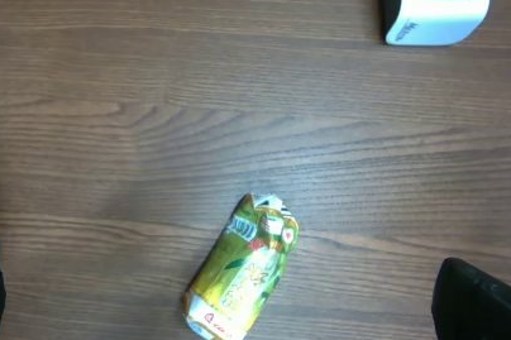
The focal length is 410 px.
How much jaw opening does the packet require? [cm]
=> I'd say 6.6 centimeters.
I'd like the real length of the packet, please. [cm]
=> Probably 13.7 centimeters.
The packet is how far from the camera? [cm]
=> Estimated at 36.3 centimeters.
